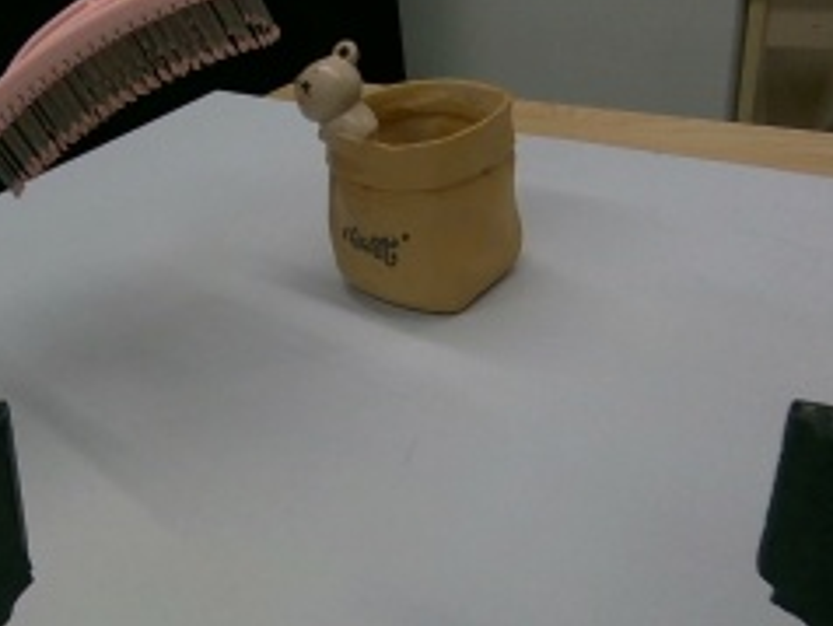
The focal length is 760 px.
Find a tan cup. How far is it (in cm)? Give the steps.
Pixel: (421, 211)
Endpoints: (330, 197), (512, 197)
Apparent size = 512 - 330 = 182 px
Real size: about 7.5 cm
Distance from the camera = focal length * real size / apparent size = 760 * 7.5 / 182 = 31.3 cm
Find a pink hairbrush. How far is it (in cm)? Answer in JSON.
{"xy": [176, 15], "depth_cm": 25.1}
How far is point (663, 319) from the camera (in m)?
0.29
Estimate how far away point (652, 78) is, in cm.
140.5
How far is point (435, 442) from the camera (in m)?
0.27
